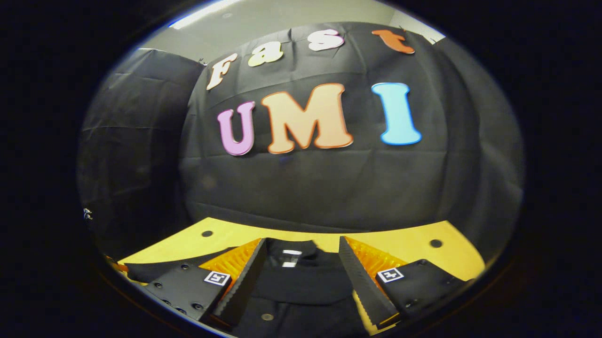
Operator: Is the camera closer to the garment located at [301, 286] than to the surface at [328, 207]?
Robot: Yes.
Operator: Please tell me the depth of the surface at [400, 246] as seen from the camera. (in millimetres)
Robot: The camera sees the surface at [400, 246] at a depth of 349 millimetres.
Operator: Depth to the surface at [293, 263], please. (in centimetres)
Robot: From where the picture was taken, the surface at [293, 263] is about 32.5 centimetres away.
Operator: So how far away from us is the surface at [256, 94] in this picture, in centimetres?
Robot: The z-distance from the camera to the surface at [256, 94] is 61.4 centimetres.
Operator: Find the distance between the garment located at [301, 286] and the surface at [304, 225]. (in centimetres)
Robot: The real-world distance between the garment located at [301, 286] and the surface at [304, 225] is approximately 40.7 centimetres.
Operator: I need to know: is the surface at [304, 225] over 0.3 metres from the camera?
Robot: Yes.
